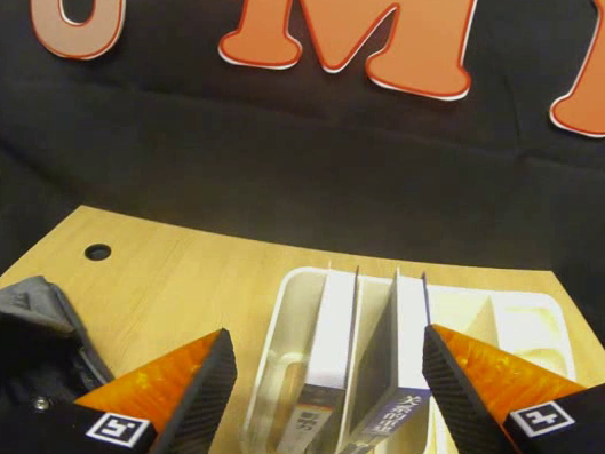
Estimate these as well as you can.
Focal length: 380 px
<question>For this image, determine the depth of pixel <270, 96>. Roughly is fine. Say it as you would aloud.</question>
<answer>Four hundred ninety-one millimetres</answer>
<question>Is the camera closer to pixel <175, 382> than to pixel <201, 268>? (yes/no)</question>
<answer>Yes</answer>
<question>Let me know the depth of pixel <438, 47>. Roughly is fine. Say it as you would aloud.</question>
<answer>Three hundred ninety-four millimetres</answer>
